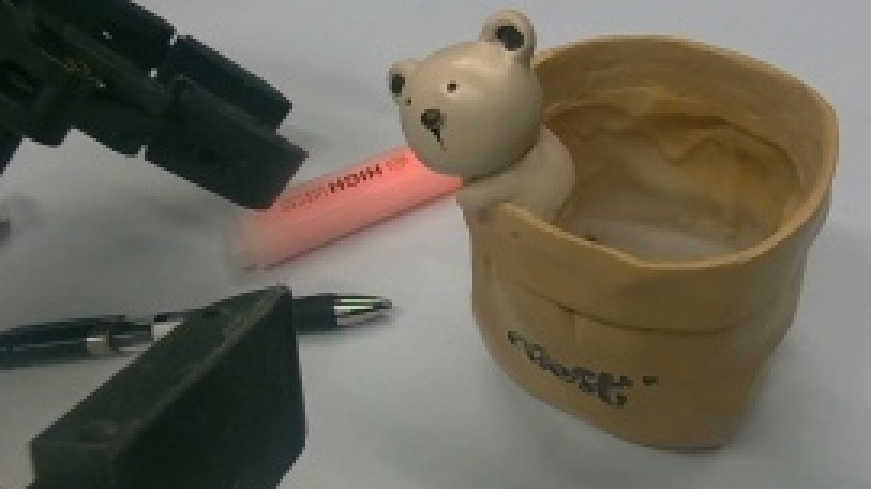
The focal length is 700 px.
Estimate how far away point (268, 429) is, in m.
0.083
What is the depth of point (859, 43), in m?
0.272
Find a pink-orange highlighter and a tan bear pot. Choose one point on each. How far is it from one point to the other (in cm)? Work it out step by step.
Pink-orange highlighter: at (332, 204), depth ~ 23.4 cm
Tan bear pot: at (634, 297), depth ~ 12.9 cm
Offset in the image plane ~ 9.1 cm
Depth offset = 23.4 - 12.9 = 10.5 cm
Distance = sqrt(offset in the image plane**2 + depth offset**2) = sqrt(9.1**2 + 10.5**2) = 13.9 cm
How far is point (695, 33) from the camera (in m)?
0.292
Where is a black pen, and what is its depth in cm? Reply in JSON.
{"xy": [104, 336], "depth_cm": 21.9}
